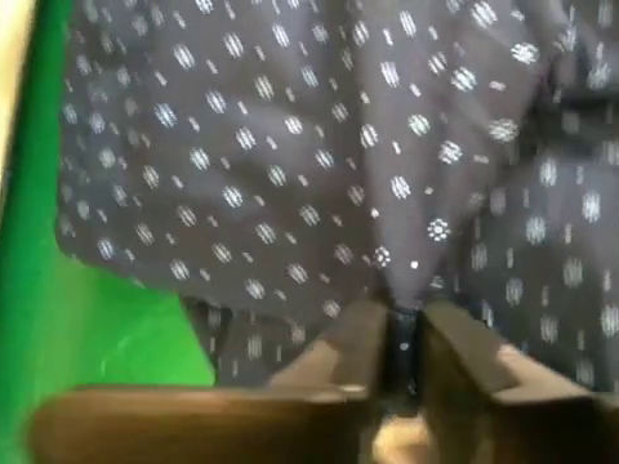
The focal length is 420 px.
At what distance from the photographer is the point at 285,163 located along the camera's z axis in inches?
5.16

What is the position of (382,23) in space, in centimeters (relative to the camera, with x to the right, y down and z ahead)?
(2.1, -6.0, 11.9)

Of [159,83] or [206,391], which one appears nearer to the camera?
[206,391]

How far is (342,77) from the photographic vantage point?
12.7 cm

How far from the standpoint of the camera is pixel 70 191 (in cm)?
15.2

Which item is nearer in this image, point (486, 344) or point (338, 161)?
point (486, 344)

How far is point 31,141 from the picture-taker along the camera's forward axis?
0.595ft

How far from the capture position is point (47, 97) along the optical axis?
0.592 ft

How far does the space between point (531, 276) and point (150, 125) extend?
13.0 cm

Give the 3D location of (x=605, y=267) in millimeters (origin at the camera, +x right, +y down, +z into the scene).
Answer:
(80, 10, 105)

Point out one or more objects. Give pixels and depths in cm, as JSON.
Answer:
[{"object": "dotted cloth", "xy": [395, 295], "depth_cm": 11.2}]

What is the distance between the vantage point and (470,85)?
114mm

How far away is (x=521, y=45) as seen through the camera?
112 millimetres

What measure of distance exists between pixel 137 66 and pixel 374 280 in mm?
110

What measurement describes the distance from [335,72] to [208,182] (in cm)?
5.3

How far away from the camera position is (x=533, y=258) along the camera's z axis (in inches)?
4.35

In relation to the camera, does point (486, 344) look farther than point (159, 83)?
No

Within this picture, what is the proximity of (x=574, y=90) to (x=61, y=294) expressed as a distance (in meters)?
0.20
